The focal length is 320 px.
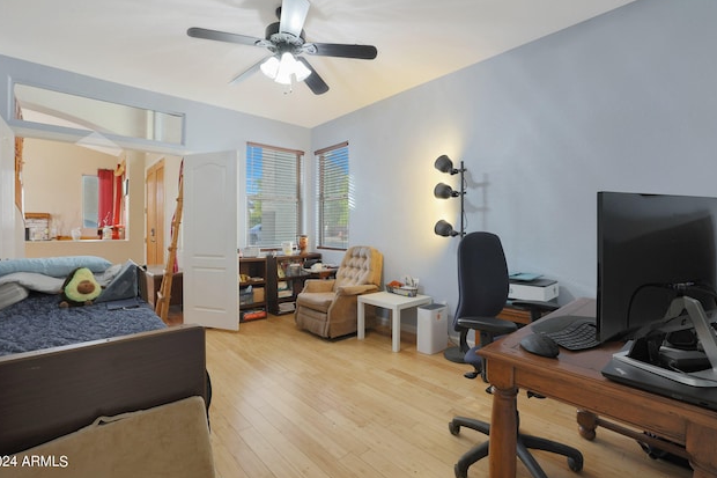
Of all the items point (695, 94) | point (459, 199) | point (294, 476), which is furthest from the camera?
point (459, 199)

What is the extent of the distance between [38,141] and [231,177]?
5.44 m

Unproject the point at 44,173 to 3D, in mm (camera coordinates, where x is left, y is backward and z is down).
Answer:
(6117, -6195, -1287)

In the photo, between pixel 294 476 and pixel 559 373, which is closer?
pixel 559 373

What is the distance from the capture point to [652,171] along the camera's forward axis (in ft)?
7.45

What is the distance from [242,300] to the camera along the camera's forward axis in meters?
4.25

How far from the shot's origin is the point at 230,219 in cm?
382

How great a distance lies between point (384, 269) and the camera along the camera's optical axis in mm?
4144

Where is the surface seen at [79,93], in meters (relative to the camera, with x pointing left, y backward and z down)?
(2.97, -3.38, -1.55)

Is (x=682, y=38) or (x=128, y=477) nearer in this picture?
(x=128, y=477)

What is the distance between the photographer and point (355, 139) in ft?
14.6

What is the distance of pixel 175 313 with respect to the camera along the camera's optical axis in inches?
180

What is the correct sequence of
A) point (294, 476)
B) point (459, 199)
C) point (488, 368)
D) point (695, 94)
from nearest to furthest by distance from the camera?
point (488, 368), point (294, 476), point (695, 94), point (459, 199)

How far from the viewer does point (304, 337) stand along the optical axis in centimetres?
365

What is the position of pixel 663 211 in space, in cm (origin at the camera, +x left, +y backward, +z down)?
(-93, -99, -9)

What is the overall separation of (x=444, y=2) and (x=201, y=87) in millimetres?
2800

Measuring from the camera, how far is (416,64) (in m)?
3.18

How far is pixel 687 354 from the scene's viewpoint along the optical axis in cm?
99

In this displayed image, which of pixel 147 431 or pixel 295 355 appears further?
pixel 295 355

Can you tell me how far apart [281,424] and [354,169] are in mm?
3282

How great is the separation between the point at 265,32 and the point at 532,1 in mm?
2010

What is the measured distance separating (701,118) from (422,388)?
2.61m

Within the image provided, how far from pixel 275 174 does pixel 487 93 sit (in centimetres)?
315
